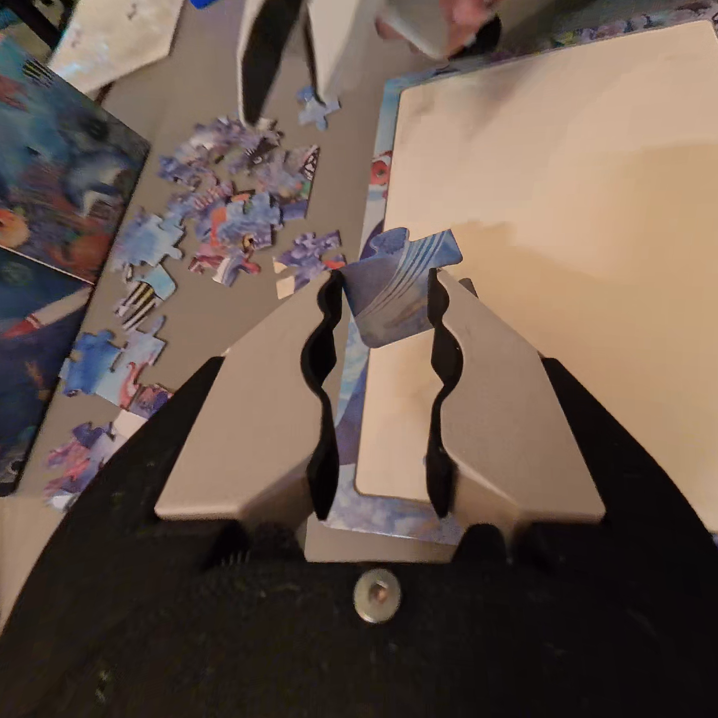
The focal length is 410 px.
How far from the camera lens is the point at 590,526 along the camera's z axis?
0.205 feet

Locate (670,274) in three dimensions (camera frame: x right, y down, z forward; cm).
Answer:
(14.1, -3.8, 16.9)

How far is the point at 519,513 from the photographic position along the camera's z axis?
0.064 meters

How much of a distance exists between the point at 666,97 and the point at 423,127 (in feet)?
0.452

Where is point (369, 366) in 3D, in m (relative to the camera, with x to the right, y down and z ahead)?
(0.007, 0.003, 0.212)

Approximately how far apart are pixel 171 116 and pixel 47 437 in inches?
11.73

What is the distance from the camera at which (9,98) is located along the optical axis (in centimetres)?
28.9

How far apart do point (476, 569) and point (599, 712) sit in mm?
17

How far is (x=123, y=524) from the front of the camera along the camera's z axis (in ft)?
0.219

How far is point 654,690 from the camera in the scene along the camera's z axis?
0.044m

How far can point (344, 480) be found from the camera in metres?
0.197

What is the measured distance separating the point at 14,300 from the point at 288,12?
0.256 m

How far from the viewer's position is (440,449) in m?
0.075

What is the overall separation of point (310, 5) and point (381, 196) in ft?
0.427

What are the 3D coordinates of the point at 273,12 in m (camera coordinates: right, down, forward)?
(-0.034, -0.140, 0.153)

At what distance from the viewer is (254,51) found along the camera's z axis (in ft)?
0.501

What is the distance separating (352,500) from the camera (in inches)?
7.58

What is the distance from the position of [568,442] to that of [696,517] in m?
0.020
